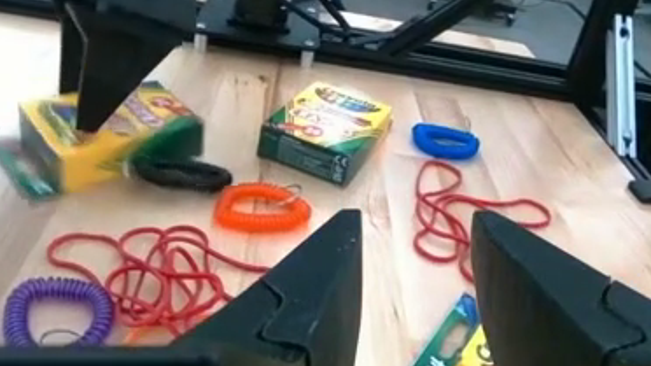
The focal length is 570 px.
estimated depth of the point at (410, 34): 58.3 cm.
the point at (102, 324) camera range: 28.1 cm.
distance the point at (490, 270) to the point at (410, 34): 52.4 cm.
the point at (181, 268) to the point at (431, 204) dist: 17.8 cm.
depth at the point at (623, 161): 51.2 cm.
